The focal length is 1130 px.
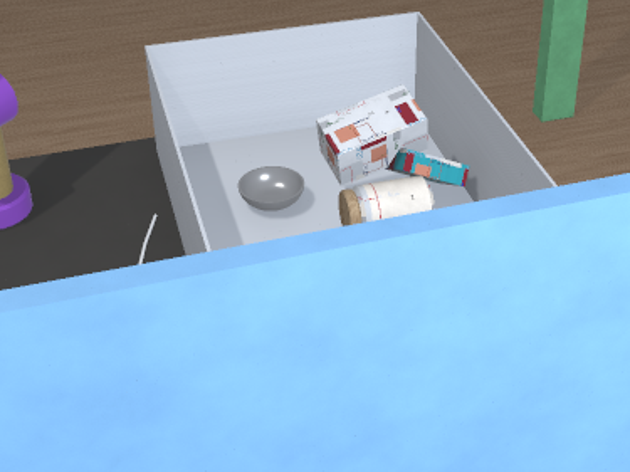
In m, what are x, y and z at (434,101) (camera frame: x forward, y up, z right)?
(1.624, 0.195, 0.173)

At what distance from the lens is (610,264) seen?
0.737m

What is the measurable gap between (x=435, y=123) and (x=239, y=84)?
291mm

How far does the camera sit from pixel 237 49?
1592 mm

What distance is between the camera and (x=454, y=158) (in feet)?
5.183

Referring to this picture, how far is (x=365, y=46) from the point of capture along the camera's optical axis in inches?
64.60

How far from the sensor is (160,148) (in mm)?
1582

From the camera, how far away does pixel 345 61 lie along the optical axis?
164.7 cm

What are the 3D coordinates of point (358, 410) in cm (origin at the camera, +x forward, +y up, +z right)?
(74.8, -11.5, 2.9)

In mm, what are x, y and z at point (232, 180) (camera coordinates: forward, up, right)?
(1585, 78, -115)

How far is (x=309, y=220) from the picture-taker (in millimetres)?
1502

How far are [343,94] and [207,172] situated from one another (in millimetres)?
241

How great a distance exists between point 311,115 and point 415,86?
165 mm

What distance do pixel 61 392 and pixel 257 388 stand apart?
12.0cm

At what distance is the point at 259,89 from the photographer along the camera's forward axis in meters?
1.639

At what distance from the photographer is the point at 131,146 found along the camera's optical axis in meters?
1.668
